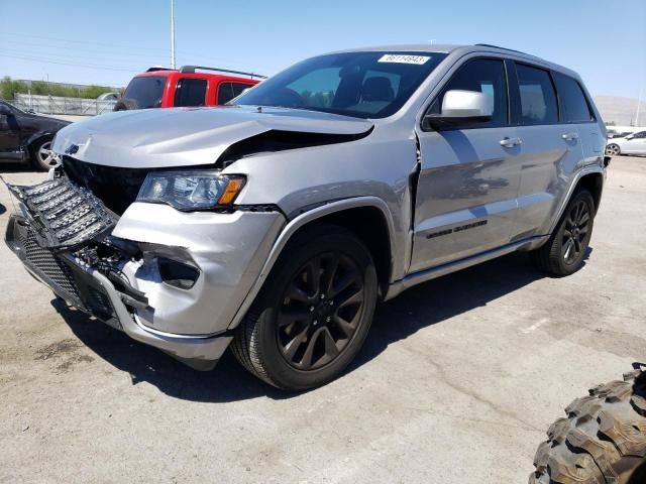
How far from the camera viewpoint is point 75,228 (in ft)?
8.31

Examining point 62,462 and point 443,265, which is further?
point 443,265

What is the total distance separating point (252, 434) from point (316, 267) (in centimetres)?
84

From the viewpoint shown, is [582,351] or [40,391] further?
[582,351]

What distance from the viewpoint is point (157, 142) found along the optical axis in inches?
95.3

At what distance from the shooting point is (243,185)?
2.31 m

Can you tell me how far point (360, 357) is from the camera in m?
3.33

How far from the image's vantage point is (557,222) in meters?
4.75

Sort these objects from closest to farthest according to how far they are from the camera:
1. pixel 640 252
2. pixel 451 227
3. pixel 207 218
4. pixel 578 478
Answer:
pixel 578 478 → pixel 207 218 → pixel 451 227 → pixel 640 252

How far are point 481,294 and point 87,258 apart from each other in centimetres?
327

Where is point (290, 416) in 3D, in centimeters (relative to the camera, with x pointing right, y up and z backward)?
(-16, -87, -269)

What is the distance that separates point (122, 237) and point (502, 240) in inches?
110

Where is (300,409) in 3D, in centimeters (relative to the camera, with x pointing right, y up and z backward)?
(-12, -85, -275)

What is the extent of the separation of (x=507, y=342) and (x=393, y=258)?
120cm

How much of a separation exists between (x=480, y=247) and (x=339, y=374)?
57.2 inches

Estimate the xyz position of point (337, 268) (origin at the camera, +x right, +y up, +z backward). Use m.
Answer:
(0.08, -0.14, -2.88)

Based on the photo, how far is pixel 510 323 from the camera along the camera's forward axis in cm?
403

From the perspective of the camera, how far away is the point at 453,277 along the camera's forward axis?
504 cm

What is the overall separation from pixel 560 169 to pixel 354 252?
255cm

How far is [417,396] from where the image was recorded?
2.93 meters

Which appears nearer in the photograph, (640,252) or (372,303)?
(372,303)

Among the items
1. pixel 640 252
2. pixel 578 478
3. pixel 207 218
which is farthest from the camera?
pixel 640 252

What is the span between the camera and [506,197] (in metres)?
3.90
